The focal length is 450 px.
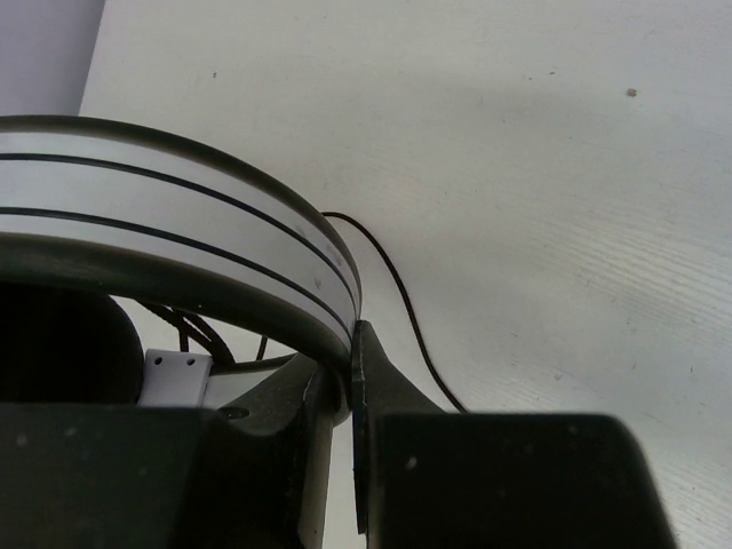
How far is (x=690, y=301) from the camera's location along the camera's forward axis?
27.3 centimetres

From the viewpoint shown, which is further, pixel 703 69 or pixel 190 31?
pixel 190 31

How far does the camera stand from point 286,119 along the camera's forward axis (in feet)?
1.471

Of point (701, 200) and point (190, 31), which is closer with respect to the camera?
point (701, 200)

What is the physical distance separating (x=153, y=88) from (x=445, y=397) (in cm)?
52.1

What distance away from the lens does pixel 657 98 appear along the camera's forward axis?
0.285 metres

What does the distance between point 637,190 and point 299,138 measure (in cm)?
29.6

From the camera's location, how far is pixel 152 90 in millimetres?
568

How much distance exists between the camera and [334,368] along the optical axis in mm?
102

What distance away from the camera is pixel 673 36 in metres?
0.282

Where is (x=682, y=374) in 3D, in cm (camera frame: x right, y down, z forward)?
(19.6, 5.8, 27.4)

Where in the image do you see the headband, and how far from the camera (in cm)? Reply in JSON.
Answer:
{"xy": [172, 217], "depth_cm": 7.7}

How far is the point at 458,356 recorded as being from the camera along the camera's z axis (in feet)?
1.145

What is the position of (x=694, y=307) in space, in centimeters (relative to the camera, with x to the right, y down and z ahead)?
(20.2, 1.6, 27.2)

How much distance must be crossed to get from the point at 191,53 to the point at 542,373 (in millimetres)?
521

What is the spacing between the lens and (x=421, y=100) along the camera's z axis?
372 millimetres

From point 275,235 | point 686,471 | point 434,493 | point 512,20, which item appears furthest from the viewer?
point 512,20

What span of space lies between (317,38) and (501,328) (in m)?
0.324
